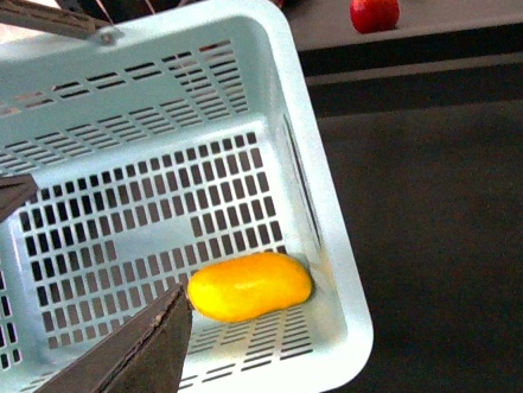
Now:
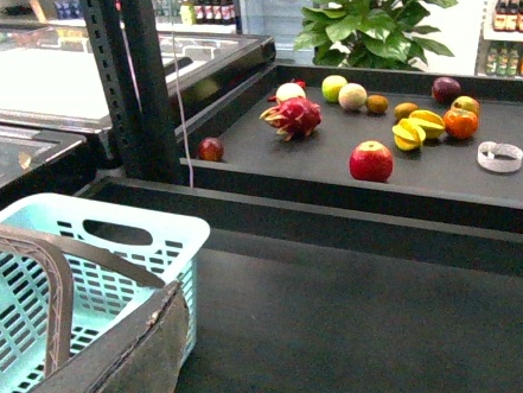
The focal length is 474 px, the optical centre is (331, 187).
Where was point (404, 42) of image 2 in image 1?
out of view
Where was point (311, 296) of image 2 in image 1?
[344, 171]
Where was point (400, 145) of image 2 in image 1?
out of view
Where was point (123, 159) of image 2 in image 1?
hidden
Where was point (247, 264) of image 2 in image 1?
hidden
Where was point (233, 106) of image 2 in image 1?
out of view
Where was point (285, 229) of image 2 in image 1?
hidden
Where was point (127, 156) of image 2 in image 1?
hidden
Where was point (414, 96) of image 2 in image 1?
out of view
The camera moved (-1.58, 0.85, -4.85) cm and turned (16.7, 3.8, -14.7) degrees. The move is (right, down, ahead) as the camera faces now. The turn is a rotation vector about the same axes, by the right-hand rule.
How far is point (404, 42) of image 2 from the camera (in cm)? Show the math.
In image 1: out of view, so can't triangulate
Depth ≈ 204.1 cm
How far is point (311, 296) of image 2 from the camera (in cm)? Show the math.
In image 1: (344, 171)
Lens distortion: small
Without the rotation = (344, 171) rotated by (-16.7, -3.8, 14.7) degrees = (298, 310)
Shift in y = 310 - 296 = 14 px
Pixels from centre = 310 - 187 = 123 px
Depth = (focal length × move down - pixels from centre × move ahead) / shift = (474 × 0.85 - 123 × (-4.85)) / 14 = (402.9 - (-596.55)) / 14 = 999.45 / 14 = 71.4 cm
